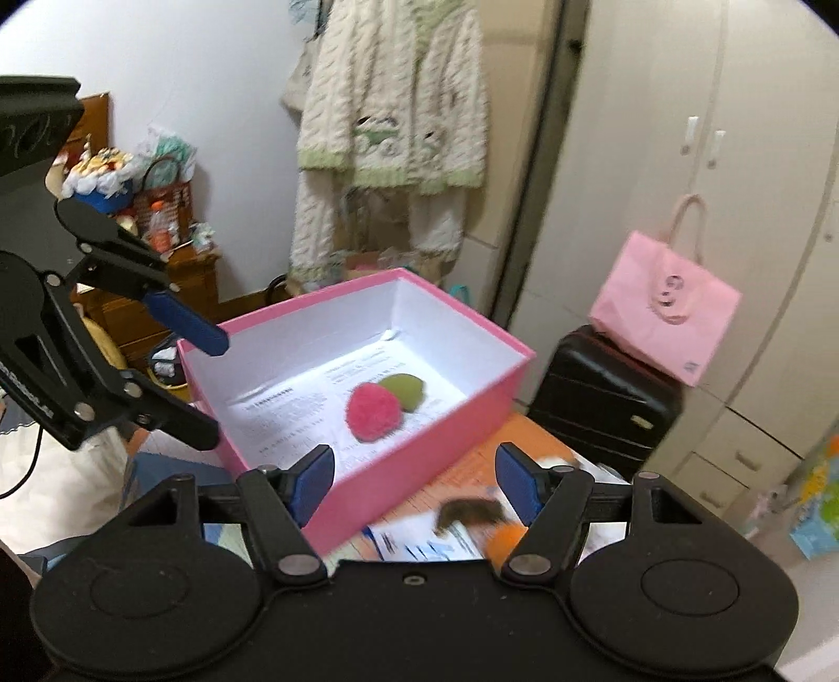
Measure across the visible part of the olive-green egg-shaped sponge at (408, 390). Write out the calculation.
Physical size ≈ 4.4 cm
Endpoints: (393, 374), (420, 403)
Size in the image = sqrt((420 - 393)^2 + (403 - 374)^2) = 40 px
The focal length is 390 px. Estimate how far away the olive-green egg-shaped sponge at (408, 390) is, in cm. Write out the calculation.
Distance from the camera = focal length * physical size / size in the image = 390 * 4.4 / 40 = 42.9 cm
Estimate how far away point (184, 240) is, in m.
1.035
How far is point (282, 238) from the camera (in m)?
1.572
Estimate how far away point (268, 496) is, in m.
0.081
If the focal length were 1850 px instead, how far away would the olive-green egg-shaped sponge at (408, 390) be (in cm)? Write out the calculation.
Distance from the camera = focal length * physical size / size in the image = 1850 * 4.4 / 40 = 203.5 cm
